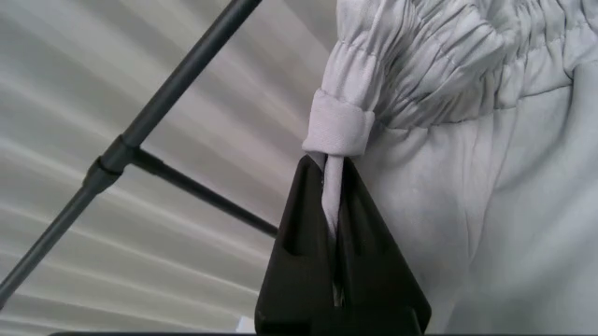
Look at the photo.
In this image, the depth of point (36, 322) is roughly 1.20 m.
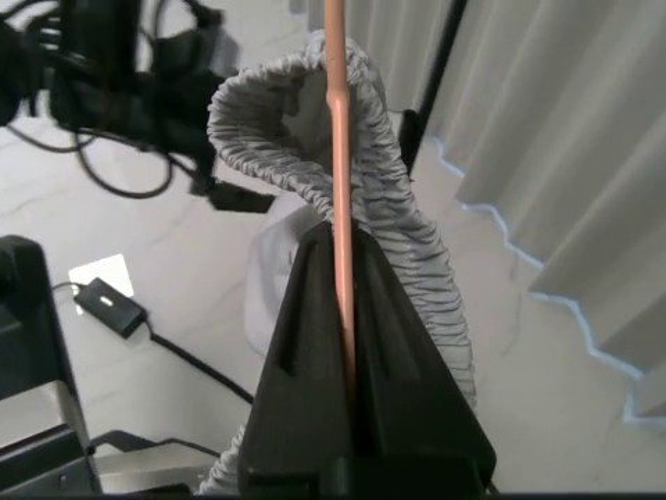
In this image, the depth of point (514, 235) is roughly 1.50 m.
